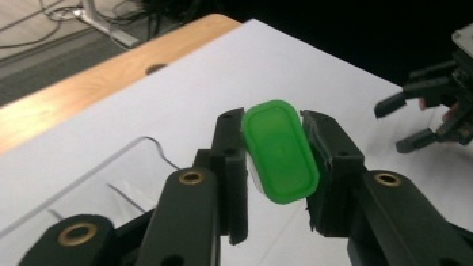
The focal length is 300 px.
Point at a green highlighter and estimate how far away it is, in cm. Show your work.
Position in the image: (286, 171)
Endpoints: (261, 105), (295, 199)
Apparent span = √((295 - 261)² + (199 - 105)²) = 100 px
Physical span ≈ 3.1 cm
Distance = focal length × physical span / apparent span = 300 × 3.1 / 100 = 9.3 cm
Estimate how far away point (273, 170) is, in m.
0.091
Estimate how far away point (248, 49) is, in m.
0.540
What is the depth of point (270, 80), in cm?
48.4
